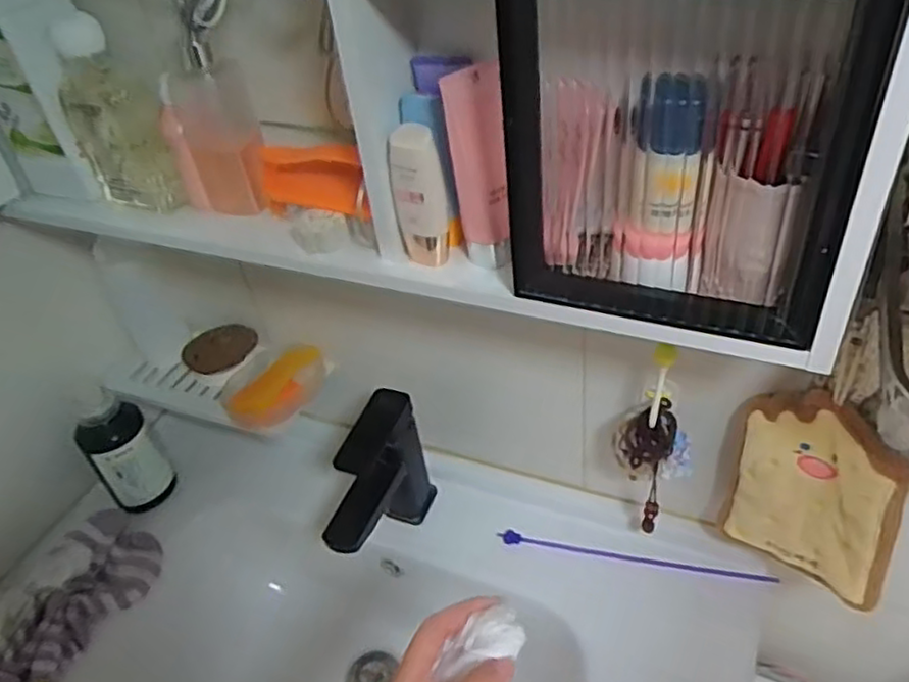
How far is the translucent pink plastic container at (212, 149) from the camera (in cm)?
61.6
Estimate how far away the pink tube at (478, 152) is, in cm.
50.6
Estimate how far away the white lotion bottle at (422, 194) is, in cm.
51.9
